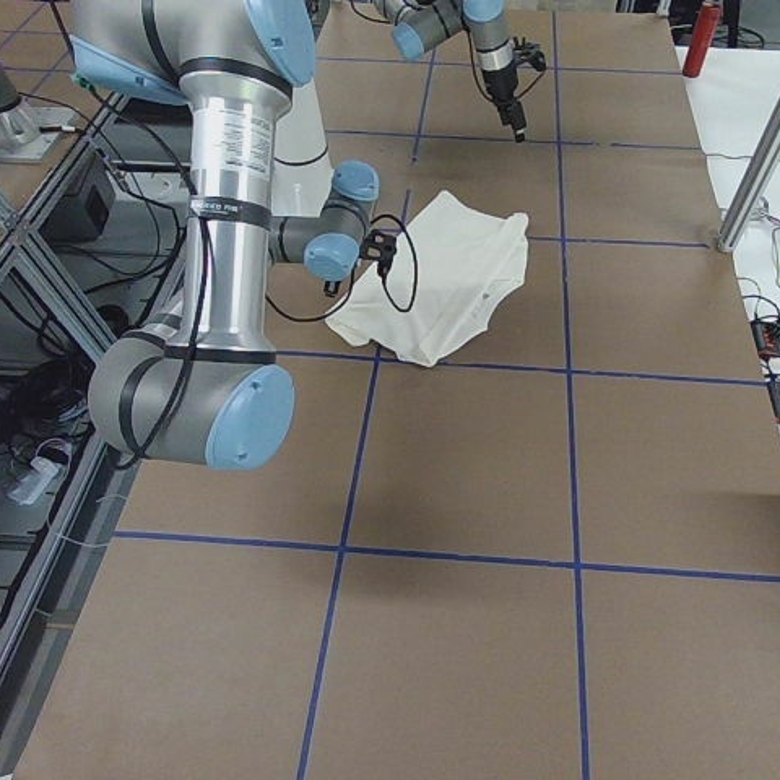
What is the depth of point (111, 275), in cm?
238.5
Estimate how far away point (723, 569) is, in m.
1.002
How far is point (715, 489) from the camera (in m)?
1.085
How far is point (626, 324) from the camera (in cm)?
130.8
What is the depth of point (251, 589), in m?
0.980
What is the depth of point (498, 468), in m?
1.108
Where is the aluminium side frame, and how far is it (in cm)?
(78, 558), 185.5 cm
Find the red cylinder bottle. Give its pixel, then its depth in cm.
(696, 56), 205.5 cm
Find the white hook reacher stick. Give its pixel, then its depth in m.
(764, 210), 1.654 m
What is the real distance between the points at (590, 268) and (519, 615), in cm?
80.4
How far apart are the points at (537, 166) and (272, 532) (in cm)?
116.7
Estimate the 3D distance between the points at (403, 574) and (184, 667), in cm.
35.6
